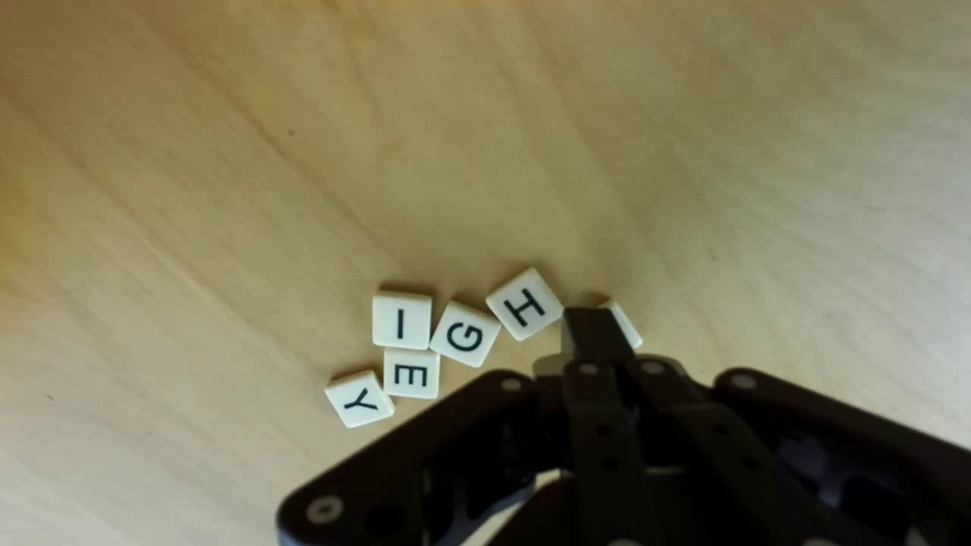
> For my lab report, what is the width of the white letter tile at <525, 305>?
2 centimetres
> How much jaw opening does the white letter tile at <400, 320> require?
2 centimetres
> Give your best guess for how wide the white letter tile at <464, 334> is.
2 centimetres
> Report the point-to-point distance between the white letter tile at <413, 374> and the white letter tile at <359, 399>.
2 centimetres
